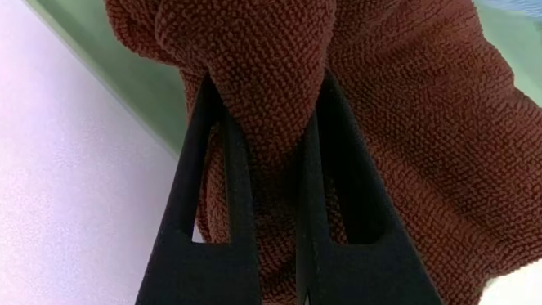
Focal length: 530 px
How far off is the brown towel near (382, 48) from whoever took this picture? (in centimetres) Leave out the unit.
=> 12.7
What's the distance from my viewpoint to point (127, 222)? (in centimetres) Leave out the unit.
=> 21.2
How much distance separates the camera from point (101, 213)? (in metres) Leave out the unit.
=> 0.210
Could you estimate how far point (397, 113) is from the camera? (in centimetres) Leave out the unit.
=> 12.9
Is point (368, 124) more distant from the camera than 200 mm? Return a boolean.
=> false
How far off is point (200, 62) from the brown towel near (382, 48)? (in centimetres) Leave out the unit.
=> 4.8
